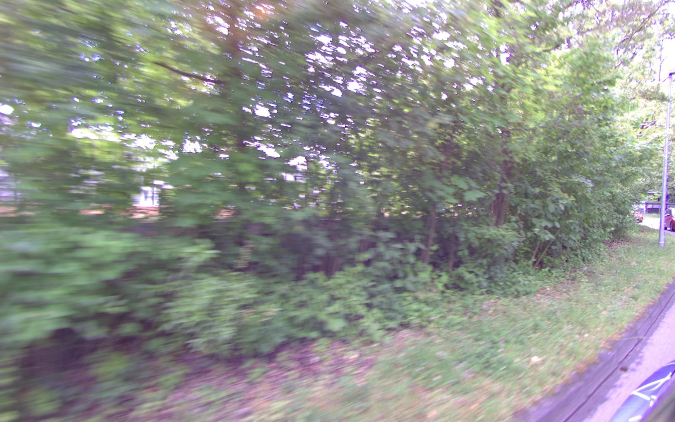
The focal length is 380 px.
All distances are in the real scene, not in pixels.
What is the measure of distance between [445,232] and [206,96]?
3.95 metres

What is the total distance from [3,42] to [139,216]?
1292 mm

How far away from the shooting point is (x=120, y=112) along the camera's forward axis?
94.4 inches

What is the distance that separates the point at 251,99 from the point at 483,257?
14.0ft

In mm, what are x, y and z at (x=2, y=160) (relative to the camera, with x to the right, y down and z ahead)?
(-1651, -242, 1878)

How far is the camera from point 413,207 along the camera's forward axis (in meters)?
5.02

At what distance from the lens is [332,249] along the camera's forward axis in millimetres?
4215

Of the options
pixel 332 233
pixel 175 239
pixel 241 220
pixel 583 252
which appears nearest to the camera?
pixel 175 239

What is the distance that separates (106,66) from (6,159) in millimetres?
857

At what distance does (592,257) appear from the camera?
9722mm

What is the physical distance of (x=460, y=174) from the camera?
205 inches

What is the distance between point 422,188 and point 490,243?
2038mm

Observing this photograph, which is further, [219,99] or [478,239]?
[478,239]

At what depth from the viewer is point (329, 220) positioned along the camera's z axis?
425cm

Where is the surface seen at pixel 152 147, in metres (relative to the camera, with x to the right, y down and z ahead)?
(-1.76, -0.58, 3.60)

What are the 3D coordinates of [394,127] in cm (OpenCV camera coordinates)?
(53, -75, 352)

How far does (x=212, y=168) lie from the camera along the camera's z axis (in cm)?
273

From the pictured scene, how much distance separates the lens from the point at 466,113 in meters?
3.89

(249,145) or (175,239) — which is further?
(249,145)

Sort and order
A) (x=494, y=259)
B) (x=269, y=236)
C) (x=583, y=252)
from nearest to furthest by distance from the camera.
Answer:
(x=269, y=236)
(x=494, y=259)
(x=583, y=252)

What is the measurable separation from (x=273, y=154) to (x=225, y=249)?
0.92 meters

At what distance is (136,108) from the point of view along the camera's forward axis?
8.20 feet

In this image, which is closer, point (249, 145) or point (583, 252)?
point (249, 145)
